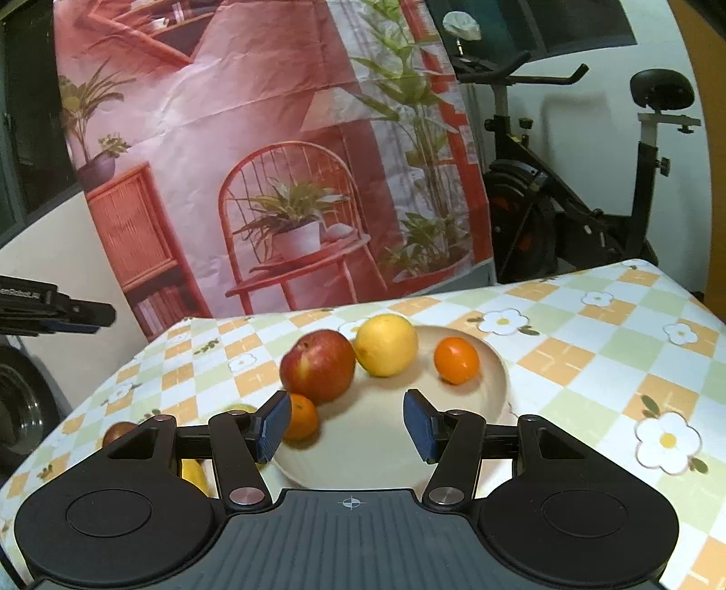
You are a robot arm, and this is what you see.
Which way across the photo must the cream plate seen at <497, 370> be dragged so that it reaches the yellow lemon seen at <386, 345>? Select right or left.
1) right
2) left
2
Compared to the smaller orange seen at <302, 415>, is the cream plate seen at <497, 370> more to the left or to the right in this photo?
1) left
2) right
2
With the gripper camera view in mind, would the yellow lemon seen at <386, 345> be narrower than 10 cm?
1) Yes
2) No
1
